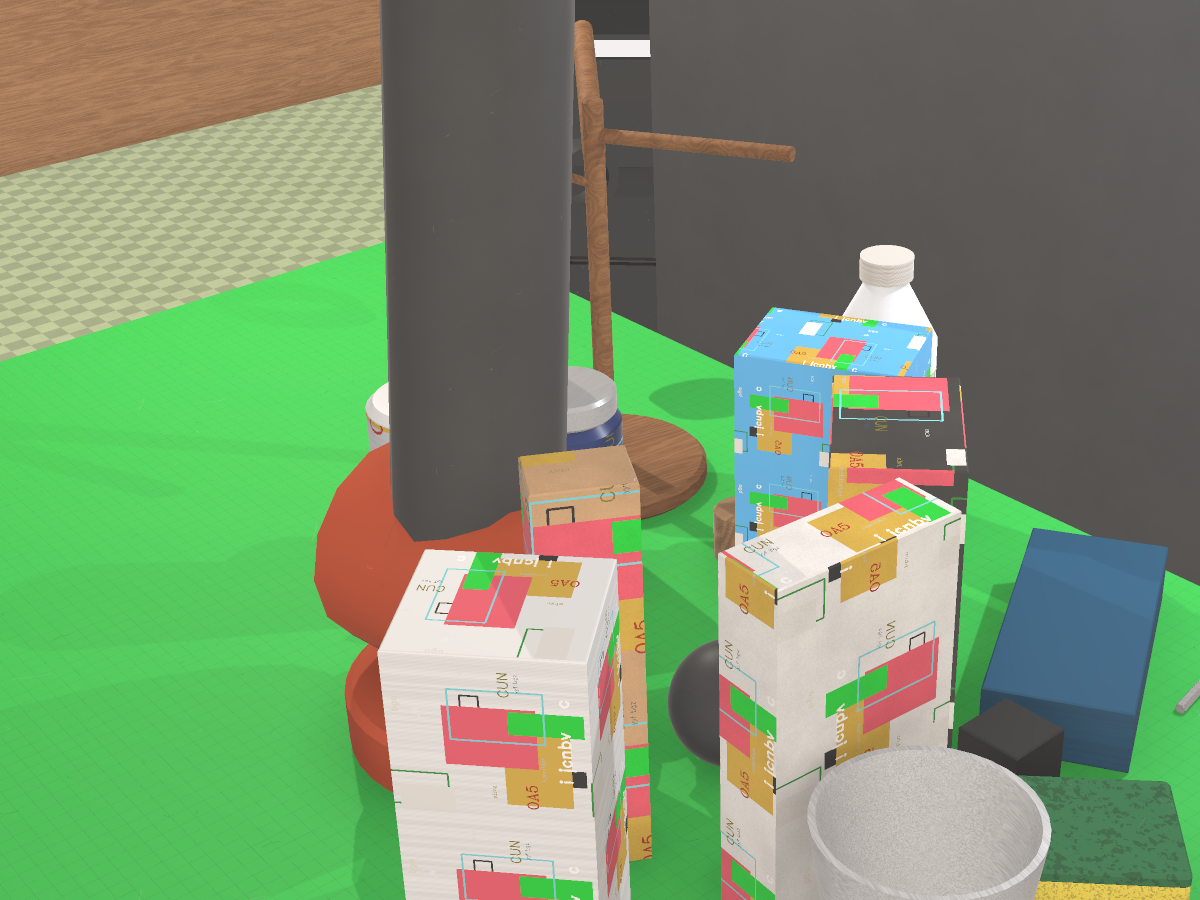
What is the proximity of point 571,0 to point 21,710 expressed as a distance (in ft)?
1.551

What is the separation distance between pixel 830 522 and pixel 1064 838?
18.3 cm

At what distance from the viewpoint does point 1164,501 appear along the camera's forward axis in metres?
1.351

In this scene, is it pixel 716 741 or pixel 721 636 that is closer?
pixel 721 636

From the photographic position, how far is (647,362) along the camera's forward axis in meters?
1.300

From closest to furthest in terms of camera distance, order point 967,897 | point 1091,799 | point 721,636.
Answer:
point 967,897, point 721,636, point 1091,799

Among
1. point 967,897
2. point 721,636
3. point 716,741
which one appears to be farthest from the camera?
point 716,741

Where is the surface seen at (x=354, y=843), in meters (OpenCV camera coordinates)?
(-0.114, 0.182, 0.857)

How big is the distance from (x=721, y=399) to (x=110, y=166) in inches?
120.79

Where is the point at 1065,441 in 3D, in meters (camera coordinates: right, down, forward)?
(0.355, -0.006, 1.408)

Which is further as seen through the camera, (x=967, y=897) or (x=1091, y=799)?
(x=1091, y=799)

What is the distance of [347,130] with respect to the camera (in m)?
4.185

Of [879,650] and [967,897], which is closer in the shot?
[967,897]

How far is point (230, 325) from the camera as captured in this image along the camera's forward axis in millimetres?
1385

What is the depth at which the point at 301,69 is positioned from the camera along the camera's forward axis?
434.4 cm

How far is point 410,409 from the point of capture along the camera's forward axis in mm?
822

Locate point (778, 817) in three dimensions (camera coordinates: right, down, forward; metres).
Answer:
(0.071, 0.146, 0.735)

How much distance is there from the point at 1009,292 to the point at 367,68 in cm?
326.9

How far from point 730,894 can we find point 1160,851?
181 mm

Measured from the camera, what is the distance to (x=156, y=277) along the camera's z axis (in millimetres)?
3458

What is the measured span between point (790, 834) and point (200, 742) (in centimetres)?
33.4

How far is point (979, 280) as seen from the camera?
4.672 ft

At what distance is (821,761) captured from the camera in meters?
0.738
